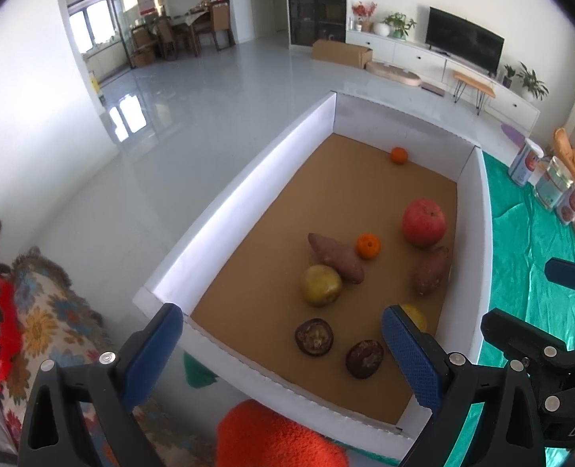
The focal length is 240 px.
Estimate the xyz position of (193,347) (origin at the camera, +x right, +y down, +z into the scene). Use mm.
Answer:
(-70, 85, 160)

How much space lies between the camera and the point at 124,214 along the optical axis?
1.106 m

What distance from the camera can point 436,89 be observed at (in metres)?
1.847

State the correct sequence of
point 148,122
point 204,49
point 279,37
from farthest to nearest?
point 279,37 > point 204,49 > point 148,122

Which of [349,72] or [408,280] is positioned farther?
[349,72]

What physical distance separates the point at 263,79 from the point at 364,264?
223.4 cm

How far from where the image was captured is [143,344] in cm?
6.6

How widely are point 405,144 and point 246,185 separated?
0.315 m

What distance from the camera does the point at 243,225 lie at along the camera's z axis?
30.5 centimetres

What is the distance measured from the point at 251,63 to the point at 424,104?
75.17 inches

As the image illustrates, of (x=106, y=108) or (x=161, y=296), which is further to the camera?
(x=106, y=108)

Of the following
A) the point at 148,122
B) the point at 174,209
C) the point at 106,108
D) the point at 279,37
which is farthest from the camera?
the point at 279,37

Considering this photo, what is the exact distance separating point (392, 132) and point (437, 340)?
13.85 inches

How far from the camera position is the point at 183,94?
1.933 m

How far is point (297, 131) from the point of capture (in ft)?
1.070

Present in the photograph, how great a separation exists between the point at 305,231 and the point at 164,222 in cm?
96.1

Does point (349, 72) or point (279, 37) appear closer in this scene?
point (349, 72)

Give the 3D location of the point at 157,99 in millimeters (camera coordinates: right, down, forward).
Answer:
(-1304, -1361, 1952)

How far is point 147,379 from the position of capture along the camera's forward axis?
0.061m

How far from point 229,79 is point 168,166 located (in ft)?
4.424

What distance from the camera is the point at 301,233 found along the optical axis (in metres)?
0.327

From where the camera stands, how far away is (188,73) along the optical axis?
2.318 metres

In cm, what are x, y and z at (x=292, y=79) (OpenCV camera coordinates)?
(5.6, -140.3, 191.8)
